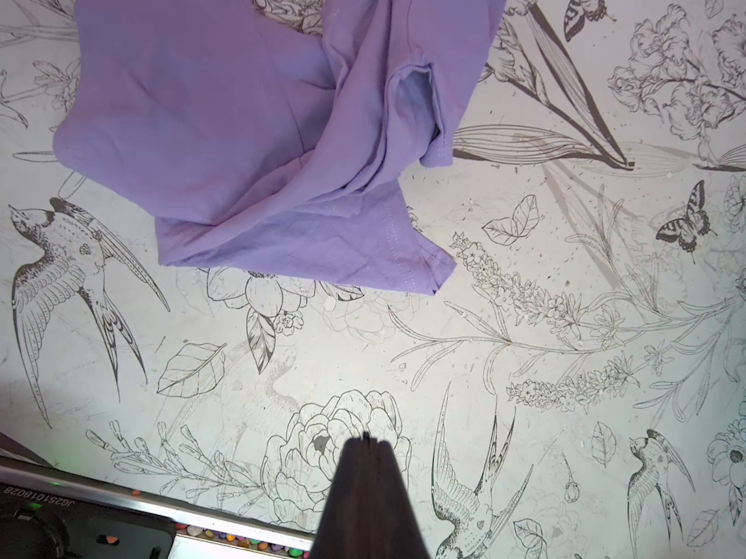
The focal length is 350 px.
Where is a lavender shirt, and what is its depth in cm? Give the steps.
Location: (256, 129)
Edge pixels: (79, 84), (457, 126)
Apparent span = √((457 − 79)² + (126 − 84)²) = 380 px
Actual span ≈ 27.2 cm
Depth = focal length × actual span ÷ apparent span = 350 × 27.2 ÷ 380 = 25.1 cm
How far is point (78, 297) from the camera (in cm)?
25.8
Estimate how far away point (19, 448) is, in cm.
25.2
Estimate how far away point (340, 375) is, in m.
0.306
